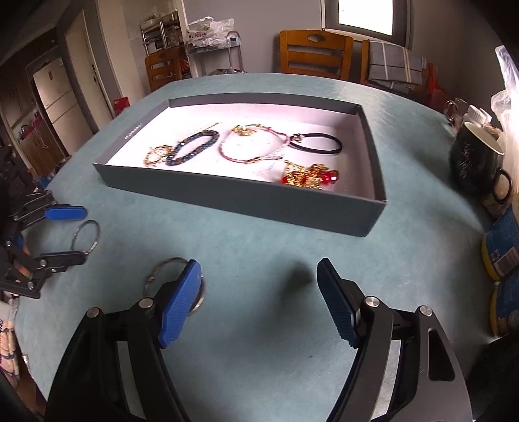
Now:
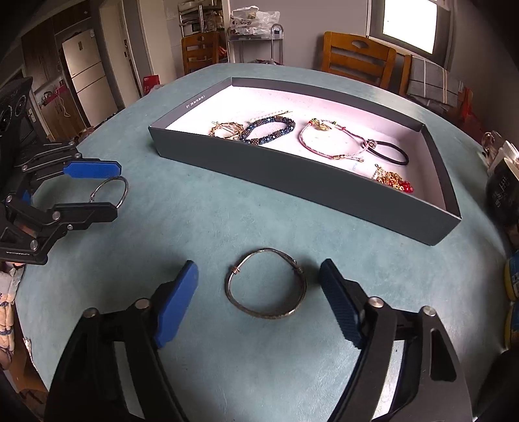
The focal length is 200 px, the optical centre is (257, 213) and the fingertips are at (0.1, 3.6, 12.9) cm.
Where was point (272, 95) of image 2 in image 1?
[205, 109]
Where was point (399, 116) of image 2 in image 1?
[332, 103]
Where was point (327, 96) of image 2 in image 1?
[256, 99]
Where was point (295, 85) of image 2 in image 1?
[226, 96]
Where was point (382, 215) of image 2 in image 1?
[285, 213]
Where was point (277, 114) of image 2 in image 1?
[205, 128]
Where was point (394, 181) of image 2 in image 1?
[311, 174]
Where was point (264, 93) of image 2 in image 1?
[198, 109]
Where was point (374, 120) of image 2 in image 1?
[305, 113]
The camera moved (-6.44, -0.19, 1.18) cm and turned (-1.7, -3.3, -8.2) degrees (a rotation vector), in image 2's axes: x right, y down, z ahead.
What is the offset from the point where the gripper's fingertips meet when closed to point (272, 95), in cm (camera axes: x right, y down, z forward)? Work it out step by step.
Match in image 1: (205, 109)
Lens distortion: too large to triangulate
Depth ≈ 25.7 cm
Right of the camera ≈ 2.3 cm
Down from the camera ≈ -17.3 cm
From the fingertips = (right, down, depth) − fingertips = (2.3, -17.3, 25.7) − (0.1, 3.6, 12.9) = (2.2, -20.9, 12.8) cm
Between the fingers? no
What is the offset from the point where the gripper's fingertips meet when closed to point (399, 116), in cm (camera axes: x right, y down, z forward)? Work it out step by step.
Match in image 1: (332, 103)
Lens distortion: too large to triangulate
Depth ≈ 19.1 cm
Right of the camera ≈ 18.7 cm
Down from the camera ≈ -12.7 cm
From the fingertips = (right, down, depth) − fingertips = (18.7, -12.7, 19.1) − (0.1, 3.6, 12.9) = (18.6, -16.3, 6.2) cm
Between the fingers? no
